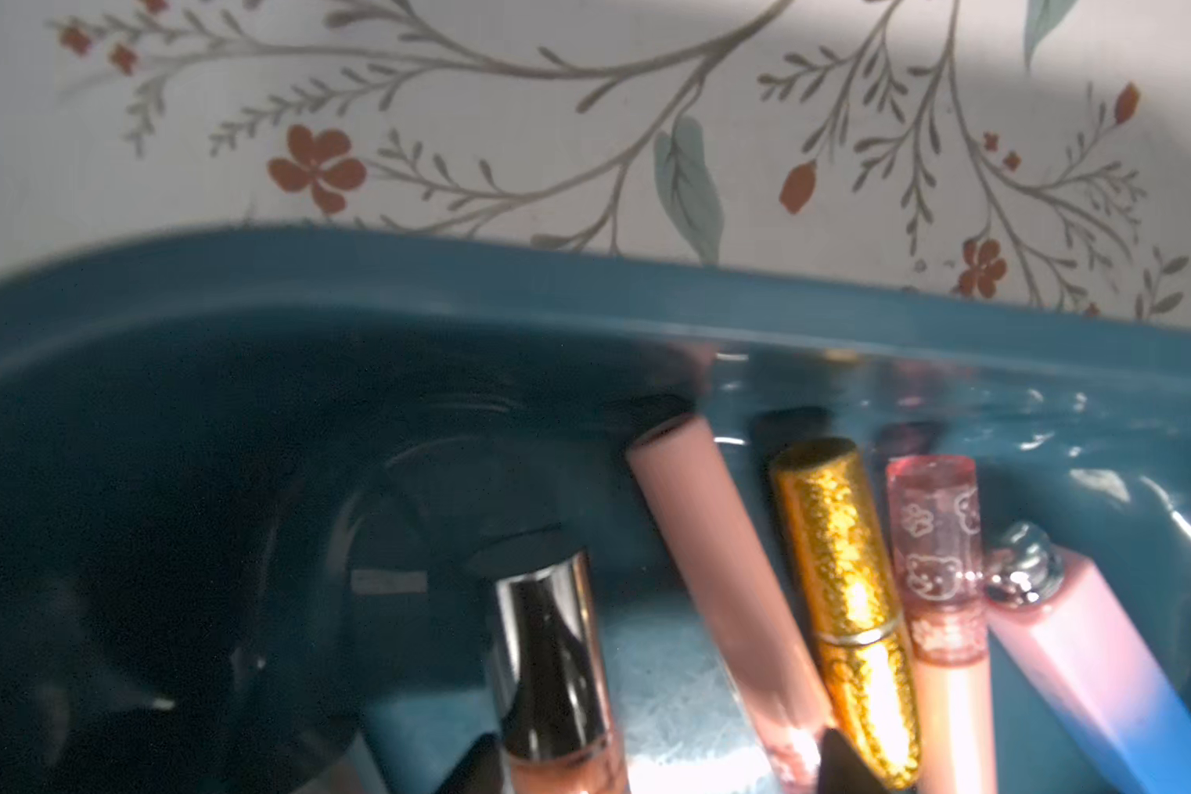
Estimate the gold glitter lipstick's real width, not how big it looks in the image. around 1.7 cm
How long is the gold glitter lipstick in actual size? around 6.9 cm
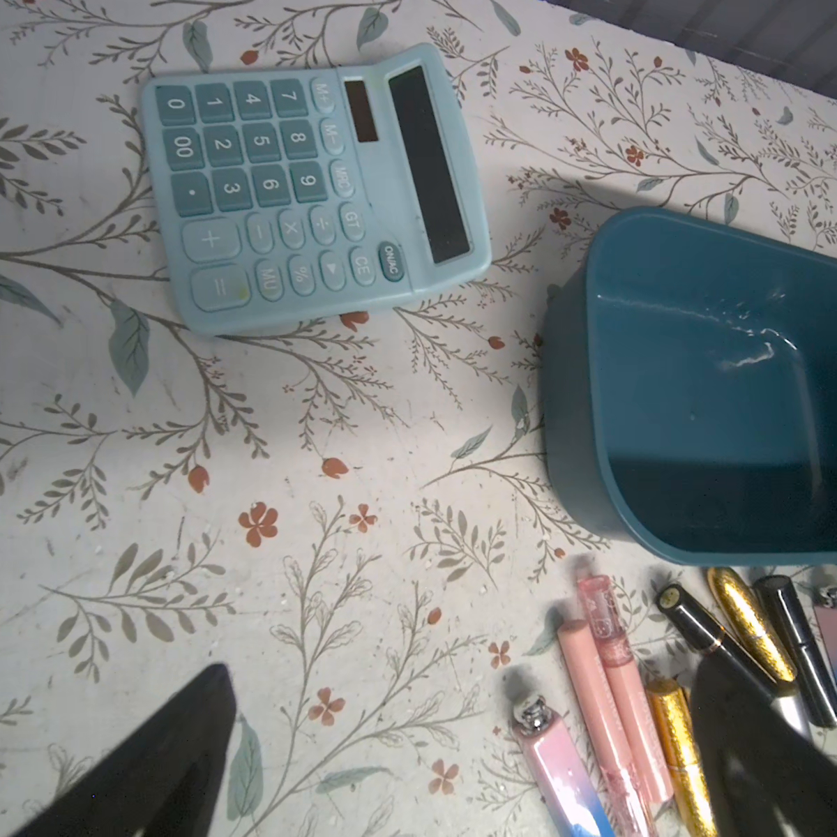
Estimate the calculator's real width, not how big it looks in the image. around 14.6 cm
